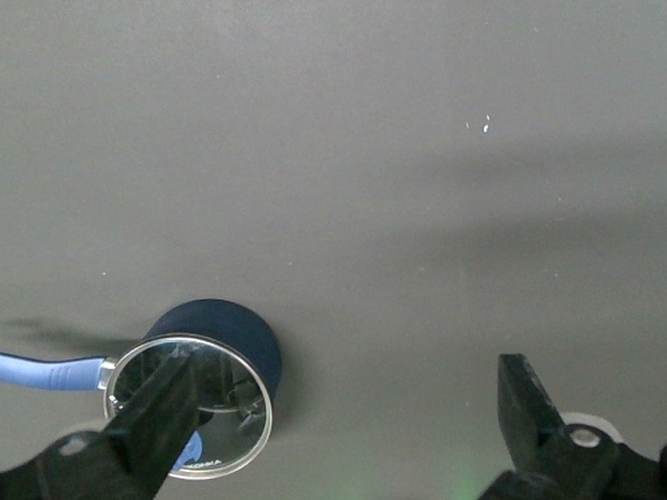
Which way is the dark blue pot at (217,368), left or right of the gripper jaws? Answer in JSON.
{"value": "left"}
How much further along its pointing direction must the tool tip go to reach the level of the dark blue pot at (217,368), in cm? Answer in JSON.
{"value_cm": 34.8}
